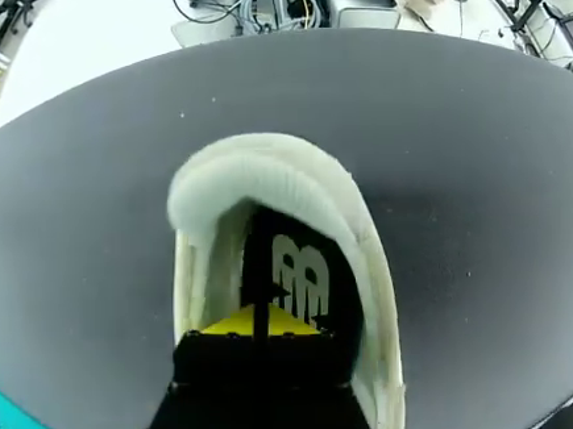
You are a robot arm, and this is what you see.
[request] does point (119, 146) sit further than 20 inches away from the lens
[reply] No
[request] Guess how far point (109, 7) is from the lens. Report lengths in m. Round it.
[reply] About 1.15 meters
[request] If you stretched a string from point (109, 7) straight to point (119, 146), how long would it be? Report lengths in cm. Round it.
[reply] About 191 centimeters
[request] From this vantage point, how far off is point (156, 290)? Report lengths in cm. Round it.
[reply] About 17 centimeters
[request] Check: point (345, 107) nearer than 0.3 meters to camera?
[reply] Yes
